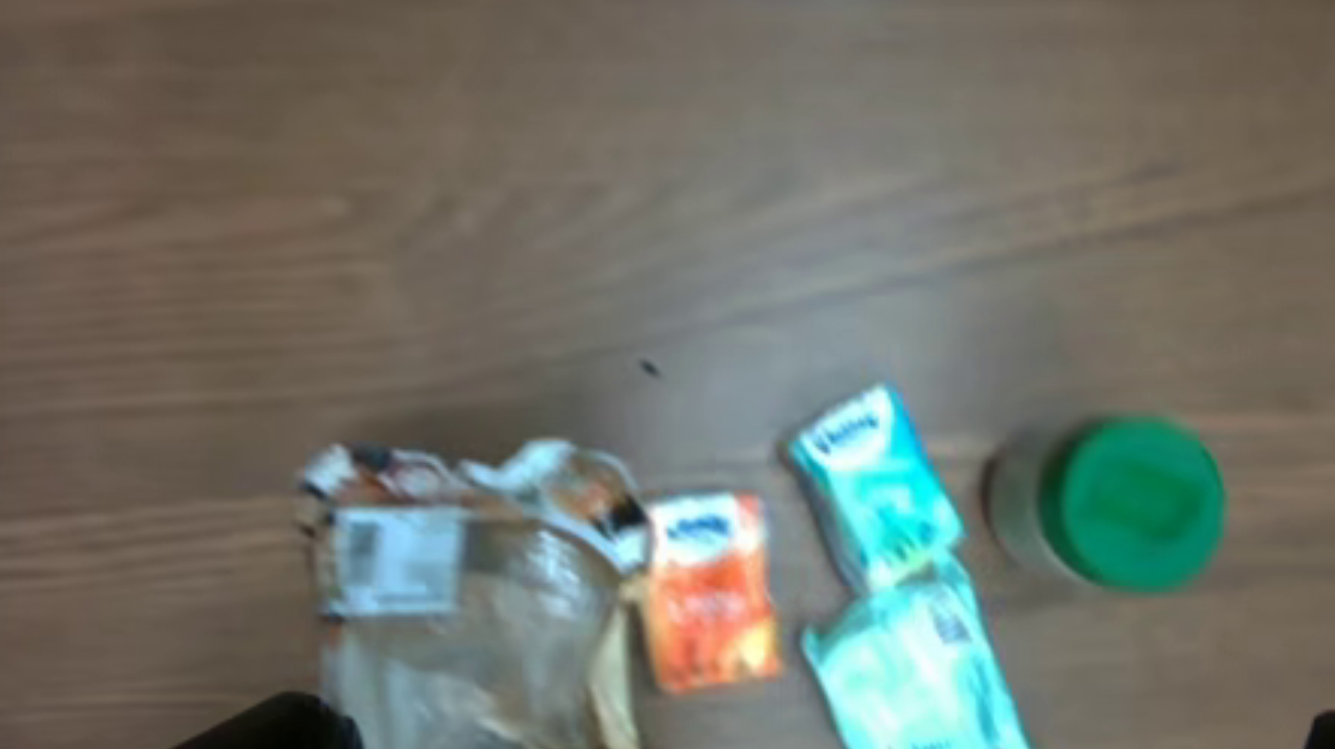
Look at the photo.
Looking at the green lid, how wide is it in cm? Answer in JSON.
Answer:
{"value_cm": 7.0}
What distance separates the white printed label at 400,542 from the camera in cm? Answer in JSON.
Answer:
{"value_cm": 36.6}
